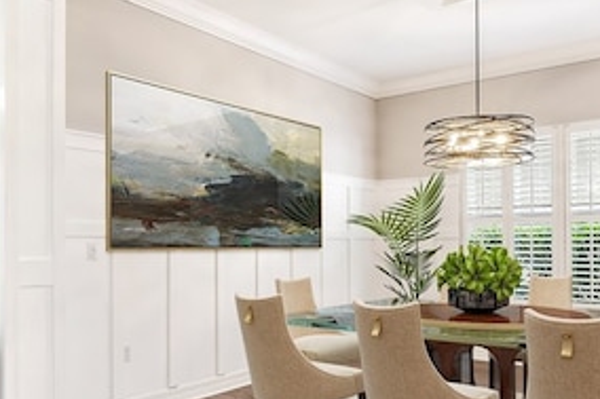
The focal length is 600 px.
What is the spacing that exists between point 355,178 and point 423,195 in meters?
0.73

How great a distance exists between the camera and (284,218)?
549 cm

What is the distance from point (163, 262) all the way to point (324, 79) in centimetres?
290

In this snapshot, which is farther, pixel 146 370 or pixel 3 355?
pixel 146 370

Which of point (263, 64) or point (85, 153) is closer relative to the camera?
point (85, 153)

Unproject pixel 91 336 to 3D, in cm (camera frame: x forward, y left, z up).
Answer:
(371, 138, -91)

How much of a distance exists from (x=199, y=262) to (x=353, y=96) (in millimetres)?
3071

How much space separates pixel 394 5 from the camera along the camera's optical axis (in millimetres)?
4883

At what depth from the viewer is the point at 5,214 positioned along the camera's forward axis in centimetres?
286

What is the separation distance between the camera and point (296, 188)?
18.6 feet

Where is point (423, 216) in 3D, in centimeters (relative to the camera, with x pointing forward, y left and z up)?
(648, -119, -20)

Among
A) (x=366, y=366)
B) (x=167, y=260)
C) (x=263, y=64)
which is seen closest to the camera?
(x=366, y=366)

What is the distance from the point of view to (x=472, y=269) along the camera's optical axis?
3605 millimetres

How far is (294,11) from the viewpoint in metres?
4.88

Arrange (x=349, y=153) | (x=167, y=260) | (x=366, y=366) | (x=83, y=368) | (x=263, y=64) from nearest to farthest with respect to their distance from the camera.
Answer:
1. (x=366, y=366)
2. (x=83, y=368)
3. (x=167, y=260)
4. (x=263, y=64)
5. (x=349, y=153)

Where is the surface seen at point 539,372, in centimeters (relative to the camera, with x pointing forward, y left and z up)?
(234, -84, -64)

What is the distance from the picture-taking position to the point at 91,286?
375cm

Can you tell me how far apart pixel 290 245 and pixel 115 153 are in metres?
2.10

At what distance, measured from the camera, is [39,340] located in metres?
2.96

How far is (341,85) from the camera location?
6.60 meters

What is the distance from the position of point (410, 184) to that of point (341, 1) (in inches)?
107

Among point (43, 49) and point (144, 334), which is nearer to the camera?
point (43, 49)

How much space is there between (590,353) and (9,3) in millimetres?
3024
